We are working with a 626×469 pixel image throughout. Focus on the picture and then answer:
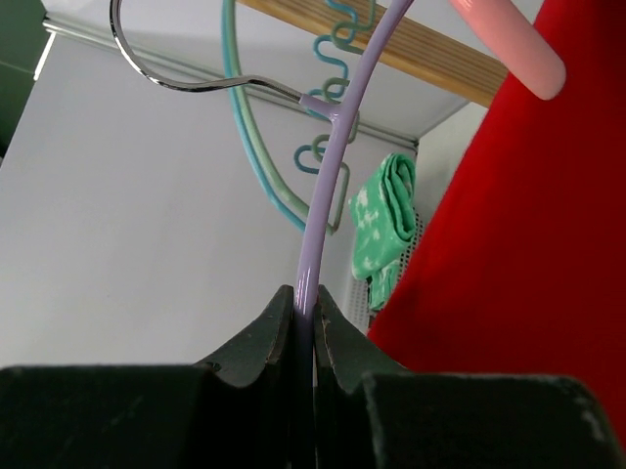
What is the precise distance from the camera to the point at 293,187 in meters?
0.991

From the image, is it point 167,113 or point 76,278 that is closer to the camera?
point 76,278

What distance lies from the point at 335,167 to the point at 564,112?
0.108 m

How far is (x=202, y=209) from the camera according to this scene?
0.908 metres

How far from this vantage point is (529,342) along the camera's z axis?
0.137 m

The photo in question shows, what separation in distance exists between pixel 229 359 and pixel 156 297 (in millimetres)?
850

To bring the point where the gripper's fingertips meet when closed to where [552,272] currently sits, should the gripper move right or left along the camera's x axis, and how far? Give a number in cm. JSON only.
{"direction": "right", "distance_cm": 9.4}

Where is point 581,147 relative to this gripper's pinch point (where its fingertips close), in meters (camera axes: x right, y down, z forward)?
(0.113, -0.057, 0.005)

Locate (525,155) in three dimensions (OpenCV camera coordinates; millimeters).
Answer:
(86, -33, 154)

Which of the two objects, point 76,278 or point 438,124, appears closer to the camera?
point 76,278

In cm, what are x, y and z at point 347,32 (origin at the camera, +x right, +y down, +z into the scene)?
(3.0, -17.8, 33.1)

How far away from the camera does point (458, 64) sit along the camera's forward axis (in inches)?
14.24

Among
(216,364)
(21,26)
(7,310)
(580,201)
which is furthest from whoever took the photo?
(21,26)

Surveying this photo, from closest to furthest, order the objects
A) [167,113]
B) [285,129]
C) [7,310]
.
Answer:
[7,310]
[167,113]
[285,129]

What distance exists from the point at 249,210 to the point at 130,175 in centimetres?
28.2

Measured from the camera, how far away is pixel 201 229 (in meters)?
0.902

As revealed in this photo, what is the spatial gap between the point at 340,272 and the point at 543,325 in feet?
2.829

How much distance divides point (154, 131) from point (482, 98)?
2.499 feet

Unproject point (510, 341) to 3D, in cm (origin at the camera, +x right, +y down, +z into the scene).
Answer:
(7.1, 3.7, 13.7)

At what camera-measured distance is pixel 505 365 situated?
0.135 metres

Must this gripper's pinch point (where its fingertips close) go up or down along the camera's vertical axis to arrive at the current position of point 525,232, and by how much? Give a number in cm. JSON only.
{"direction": "up", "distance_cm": 2.2}

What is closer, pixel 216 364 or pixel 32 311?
pixel 216 364

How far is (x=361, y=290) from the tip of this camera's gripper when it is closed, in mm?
844

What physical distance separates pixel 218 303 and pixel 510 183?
81.7 centimetres

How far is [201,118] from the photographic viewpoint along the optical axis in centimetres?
93.4

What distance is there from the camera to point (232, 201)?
3.057 feet

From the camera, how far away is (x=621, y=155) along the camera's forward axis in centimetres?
15.3
